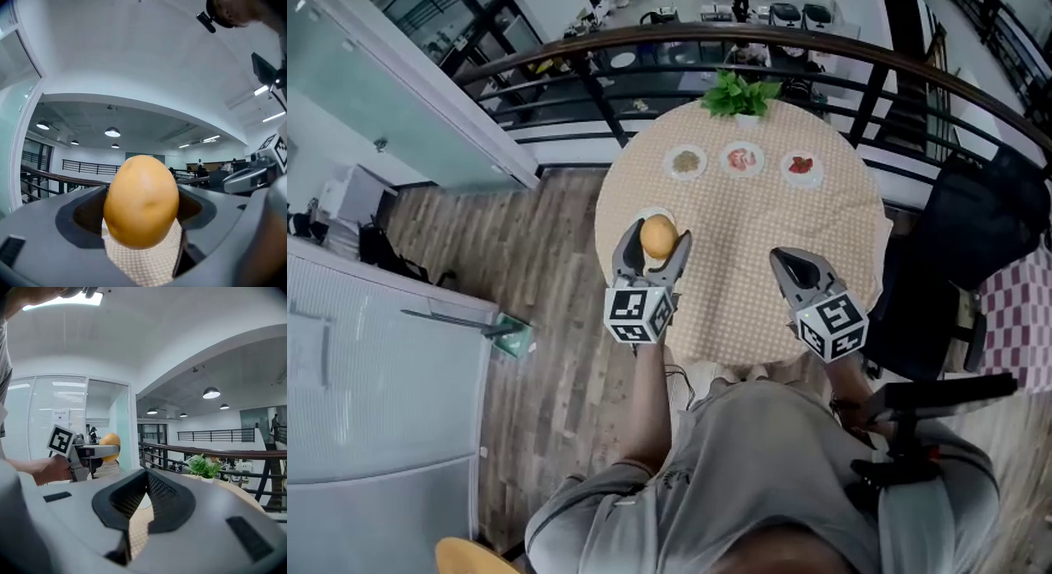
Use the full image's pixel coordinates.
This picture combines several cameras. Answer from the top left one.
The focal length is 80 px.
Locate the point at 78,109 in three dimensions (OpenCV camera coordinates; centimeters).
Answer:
(-308.6, -162.2, 323.8)

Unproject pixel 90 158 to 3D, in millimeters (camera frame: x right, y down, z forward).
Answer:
(-4395, 1226, 6148)

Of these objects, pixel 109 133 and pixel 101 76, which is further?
pixel 109 133

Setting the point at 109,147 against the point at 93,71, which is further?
the point at 109,147

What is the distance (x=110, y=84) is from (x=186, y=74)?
2.277 metres

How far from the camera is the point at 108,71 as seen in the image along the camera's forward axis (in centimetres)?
122.2

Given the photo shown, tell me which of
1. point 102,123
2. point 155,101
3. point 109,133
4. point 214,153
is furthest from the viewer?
point 214,153

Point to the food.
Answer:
(141, 201)

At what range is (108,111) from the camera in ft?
12.000

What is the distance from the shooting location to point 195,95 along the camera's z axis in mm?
1821

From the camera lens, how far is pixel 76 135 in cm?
603.9

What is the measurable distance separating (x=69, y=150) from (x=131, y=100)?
7619 mm

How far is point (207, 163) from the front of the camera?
6081mm

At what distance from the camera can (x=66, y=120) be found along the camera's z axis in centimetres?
386.6

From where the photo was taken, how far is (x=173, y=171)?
5.167 meters

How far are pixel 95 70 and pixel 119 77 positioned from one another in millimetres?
508

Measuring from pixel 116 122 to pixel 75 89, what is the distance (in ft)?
12.289

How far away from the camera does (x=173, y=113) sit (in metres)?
1.556
